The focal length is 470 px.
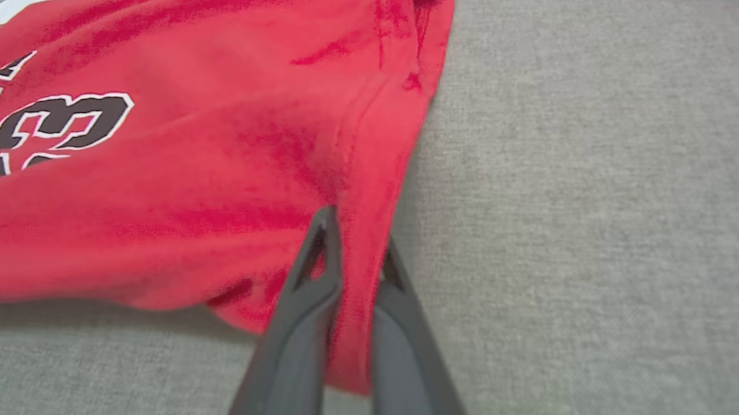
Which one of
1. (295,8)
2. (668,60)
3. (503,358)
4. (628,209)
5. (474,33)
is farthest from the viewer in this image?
(295,8)

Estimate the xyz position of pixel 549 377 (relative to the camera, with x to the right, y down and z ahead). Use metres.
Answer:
(0.045, 0.043, 0.118)

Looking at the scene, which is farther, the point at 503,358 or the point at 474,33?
the point at 474,33

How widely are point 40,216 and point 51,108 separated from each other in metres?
0.094

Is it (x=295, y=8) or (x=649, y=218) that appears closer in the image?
(x=649, y=218)

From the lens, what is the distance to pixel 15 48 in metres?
0.267

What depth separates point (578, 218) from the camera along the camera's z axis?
144mm

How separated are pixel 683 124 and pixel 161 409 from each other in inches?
7.52

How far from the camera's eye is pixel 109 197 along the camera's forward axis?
0.155 meters

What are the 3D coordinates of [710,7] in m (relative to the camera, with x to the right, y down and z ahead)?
(0.152, -0.090, 0.204)

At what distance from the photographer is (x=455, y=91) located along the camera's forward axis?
0.617ft

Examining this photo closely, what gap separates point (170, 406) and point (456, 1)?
0.722ft

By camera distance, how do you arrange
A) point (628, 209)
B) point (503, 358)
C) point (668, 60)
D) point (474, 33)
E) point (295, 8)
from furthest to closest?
point (295, 8)
point (474, 33)
point (668, 60)
point (628, 209)
point (503, 358)

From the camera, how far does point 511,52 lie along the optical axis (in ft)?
0.657

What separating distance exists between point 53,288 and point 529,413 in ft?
0.489

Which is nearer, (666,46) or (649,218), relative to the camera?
(649,218)

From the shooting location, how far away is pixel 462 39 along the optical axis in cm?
21.2

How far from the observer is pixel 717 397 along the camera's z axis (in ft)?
0.362

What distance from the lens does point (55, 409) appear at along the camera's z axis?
0.435 feet

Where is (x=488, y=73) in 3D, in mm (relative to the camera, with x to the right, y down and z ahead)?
(50, -57, 193)

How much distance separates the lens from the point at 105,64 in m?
0.241

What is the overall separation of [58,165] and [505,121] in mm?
166

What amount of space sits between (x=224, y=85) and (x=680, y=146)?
177mm
